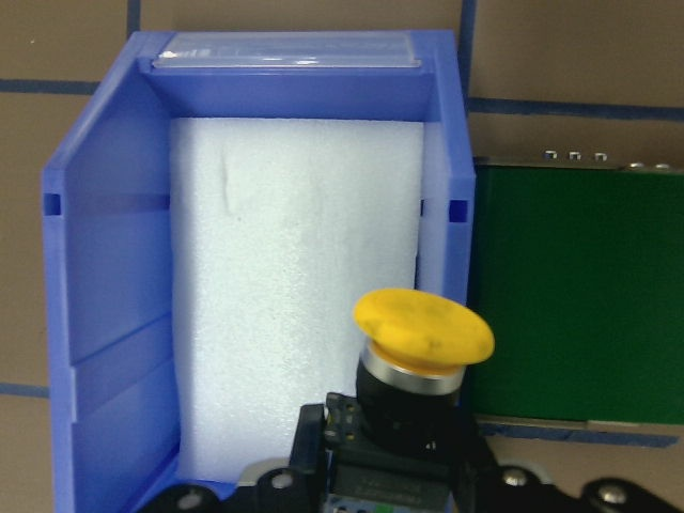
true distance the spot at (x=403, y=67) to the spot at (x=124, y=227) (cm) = 18.8
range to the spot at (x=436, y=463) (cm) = 12.9
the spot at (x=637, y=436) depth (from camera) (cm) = 37.2
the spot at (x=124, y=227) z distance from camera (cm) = 29.1
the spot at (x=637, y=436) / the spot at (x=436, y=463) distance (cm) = 32.4
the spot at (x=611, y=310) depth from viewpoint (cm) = 29.2
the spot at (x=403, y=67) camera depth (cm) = 28.7
